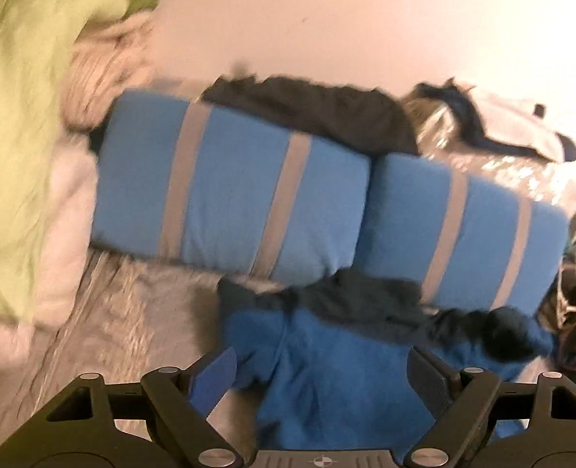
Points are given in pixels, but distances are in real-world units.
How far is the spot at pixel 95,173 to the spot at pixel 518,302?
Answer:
101.2 cm
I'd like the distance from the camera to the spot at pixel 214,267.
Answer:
71.4 cm
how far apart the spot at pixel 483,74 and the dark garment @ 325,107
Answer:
53.4 cm
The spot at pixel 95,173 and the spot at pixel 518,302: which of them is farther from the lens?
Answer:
the spot at pixel 518,302
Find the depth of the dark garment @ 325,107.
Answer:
72.2 cm
